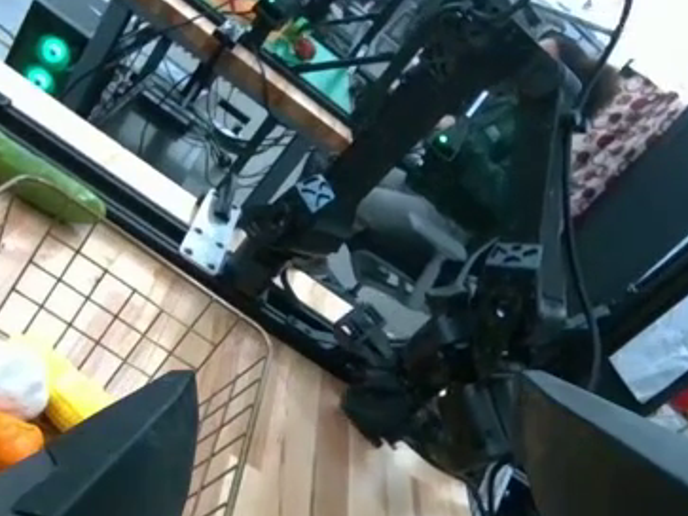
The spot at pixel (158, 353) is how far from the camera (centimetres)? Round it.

55 cm

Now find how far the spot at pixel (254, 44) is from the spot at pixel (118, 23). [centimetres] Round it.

35 cm

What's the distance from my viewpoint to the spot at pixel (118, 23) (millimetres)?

1558 mm

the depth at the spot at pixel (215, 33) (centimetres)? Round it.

154 cm

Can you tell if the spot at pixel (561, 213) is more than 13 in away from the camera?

Yes

